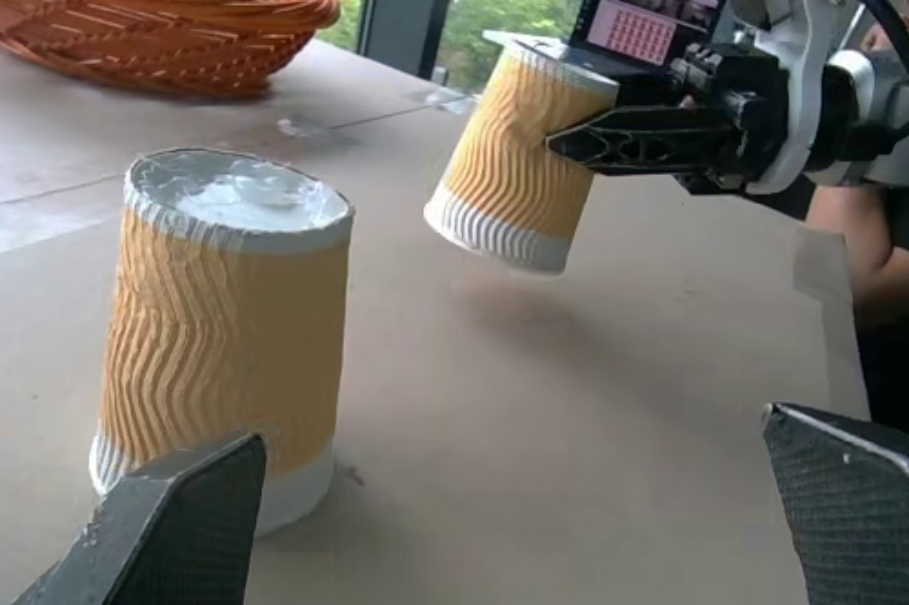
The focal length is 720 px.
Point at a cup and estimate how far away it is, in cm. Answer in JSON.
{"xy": [235, 242], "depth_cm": 15.1}
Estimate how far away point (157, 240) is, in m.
0.152
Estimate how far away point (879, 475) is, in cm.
7.6
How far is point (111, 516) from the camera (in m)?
0.070
